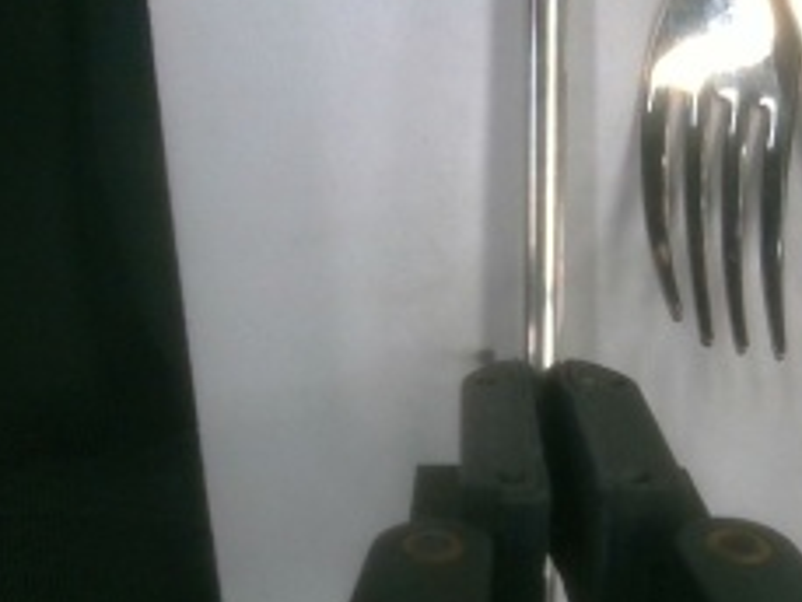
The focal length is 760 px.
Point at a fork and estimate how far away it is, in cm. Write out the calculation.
Pixel: (719, 78)
Endpoints: (643, 148), (789, 157)
Span in the image = √((789 − 643)² + (157 − 148)²) = 146 px
True span ≈ 2.3 cm
Depth = focal length × true span / span in the image = 760 × 2.3 / 146 = 12.0 cm
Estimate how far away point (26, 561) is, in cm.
24.7
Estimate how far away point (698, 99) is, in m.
0.116
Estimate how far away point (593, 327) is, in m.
0.120
